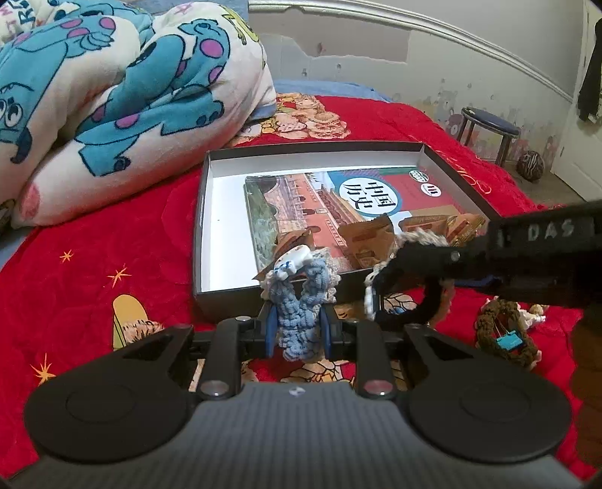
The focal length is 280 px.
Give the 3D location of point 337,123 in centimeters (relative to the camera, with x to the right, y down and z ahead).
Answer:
(7.7, -22.7, 51.3)

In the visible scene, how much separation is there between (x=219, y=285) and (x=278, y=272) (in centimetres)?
12.4

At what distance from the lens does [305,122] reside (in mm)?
512

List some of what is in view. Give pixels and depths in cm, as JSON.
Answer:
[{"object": "blue crocheted scrunchie", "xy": [297, 301], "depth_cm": 13.4}, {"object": "red bedspread", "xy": [94, 263], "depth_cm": 23.6}, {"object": "small white charm", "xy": [292, 263], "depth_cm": 12.5}, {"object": "history book", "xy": [339, 203], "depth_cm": 31.7}]

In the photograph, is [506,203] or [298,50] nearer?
[506,203]

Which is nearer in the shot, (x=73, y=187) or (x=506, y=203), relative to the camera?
(x=73, y=187)

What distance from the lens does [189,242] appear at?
26.8 cm

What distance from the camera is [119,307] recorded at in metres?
0.206

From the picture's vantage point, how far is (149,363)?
0.065 meters

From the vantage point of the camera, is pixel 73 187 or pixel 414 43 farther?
pixel 414 43

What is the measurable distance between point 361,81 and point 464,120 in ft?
1.646

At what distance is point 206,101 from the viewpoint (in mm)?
315

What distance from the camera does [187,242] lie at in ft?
0.878

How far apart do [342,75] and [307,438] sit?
1.262m

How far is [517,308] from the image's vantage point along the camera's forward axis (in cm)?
19.8

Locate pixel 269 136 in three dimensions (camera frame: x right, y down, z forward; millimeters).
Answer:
(-48, -175, 455)

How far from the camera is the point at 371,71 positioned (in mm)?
1055

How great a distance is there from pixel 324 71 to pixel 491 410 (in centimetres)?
123.2
